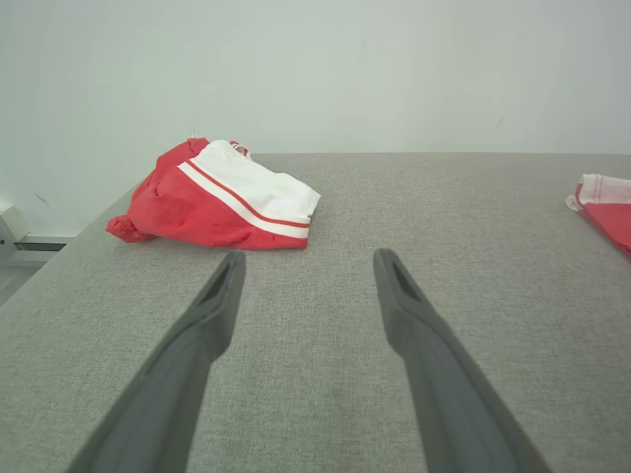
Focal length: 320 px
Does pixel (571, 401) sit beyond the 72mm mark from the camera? Yes.
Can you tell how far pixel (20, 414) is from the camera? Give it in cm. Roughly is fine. 18cm.
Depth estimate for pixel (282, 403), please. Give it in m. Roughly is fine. 0.18m.
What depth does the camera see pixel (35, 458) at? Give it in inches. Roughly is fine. 6in.
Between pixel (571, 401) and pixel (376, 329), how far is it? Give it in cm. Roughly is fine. 12cm.
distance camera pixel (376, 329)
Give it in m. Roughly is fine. 0.22m.
